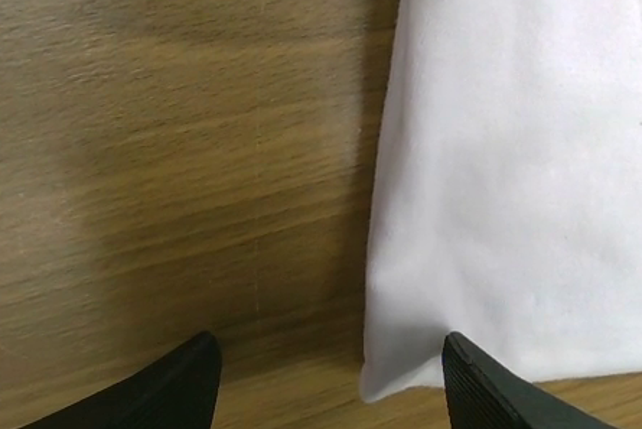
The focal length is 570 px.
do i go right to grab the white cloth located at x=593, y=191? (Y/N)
Y.
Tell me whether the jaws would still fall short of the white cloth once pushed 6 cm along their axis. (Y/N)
N.
